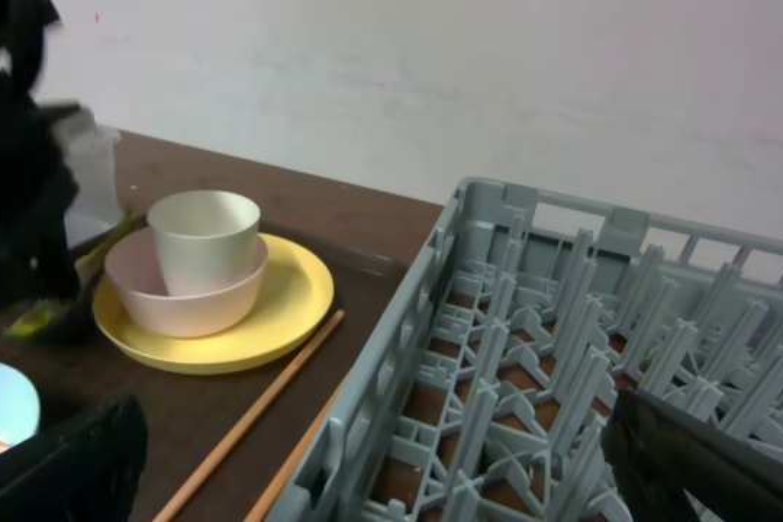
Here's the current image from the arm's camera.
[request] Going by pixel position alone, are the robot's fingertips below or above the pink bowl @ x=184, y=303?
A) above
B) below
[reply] B
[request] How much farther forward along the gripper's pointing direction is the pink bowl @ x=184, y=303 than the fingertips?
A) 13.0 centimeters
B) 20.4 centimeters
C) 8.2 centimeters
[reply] B
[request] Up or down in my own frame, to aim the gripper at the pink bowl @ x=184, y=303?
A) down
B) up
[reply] A
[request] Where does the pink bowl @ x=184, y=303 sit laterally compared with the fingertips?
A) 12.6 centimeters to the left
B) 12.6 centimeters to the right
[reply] A
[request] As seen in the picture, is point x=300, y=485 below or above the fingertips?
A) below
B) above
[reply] A
